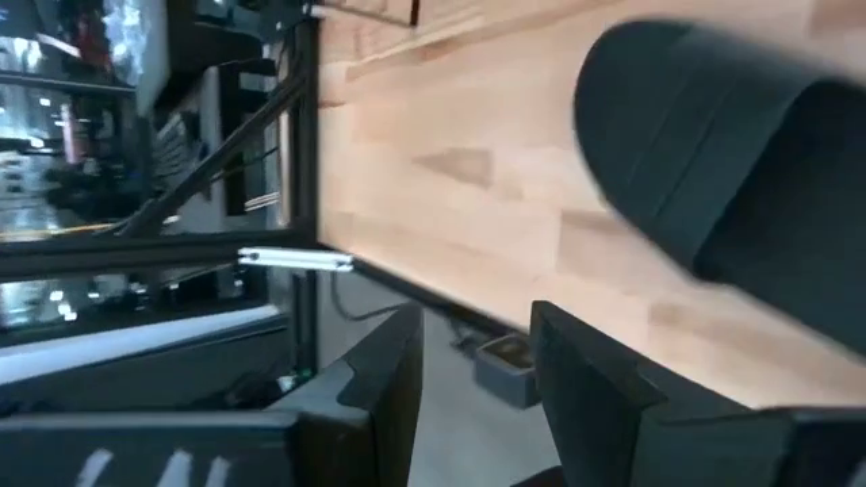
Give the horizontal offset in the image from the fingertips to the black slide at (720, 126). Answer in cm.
right 9.6 centimetres
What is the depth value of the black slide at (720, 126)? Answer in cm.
about 16.6 centimetres
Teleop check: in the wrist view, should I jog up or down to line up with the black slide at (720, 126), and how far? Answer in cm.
up 4.0 centimetres
